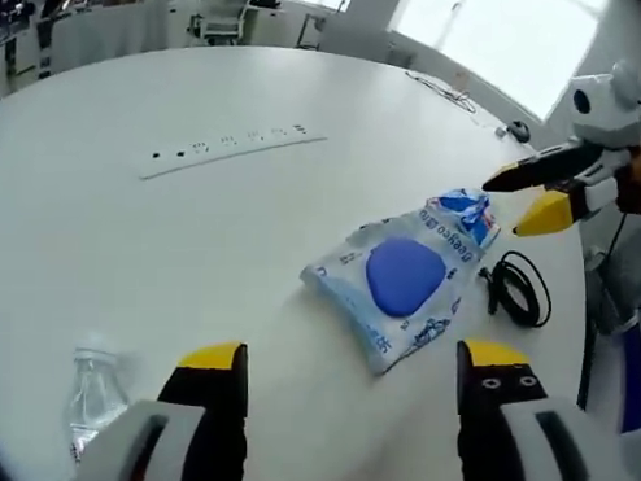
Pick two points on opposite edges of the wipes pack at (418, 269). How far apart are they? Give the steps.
Physical span ≈ 13.1 cm
Opposite edges: (382, 220), (453, 317)
Apparent span = sqrt((453 - 382)^2 + (317 - 220)^2) = 120 px
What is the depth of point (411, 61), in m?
2.257
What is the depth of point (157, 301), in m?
0.168
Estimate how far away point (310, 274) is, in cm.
21.4
